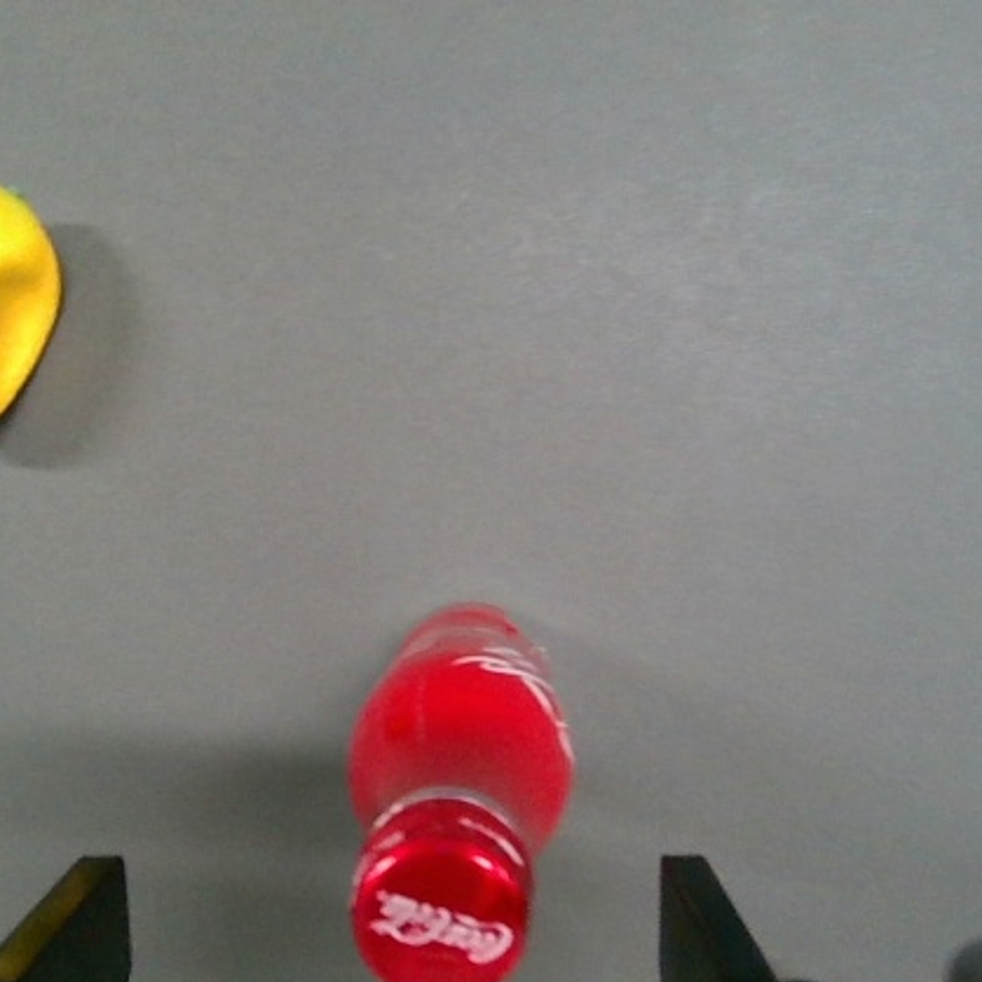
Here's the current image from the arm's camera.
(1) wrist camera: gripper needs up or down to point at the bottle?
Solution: up
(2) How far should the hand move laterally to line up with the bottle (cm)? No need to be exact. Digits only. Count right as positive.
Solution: 1
